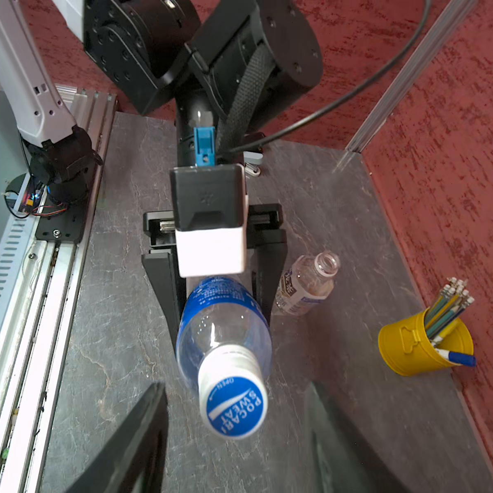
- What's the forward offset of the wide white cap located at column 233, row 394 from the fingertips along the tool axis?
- Roughly 0.5 in.
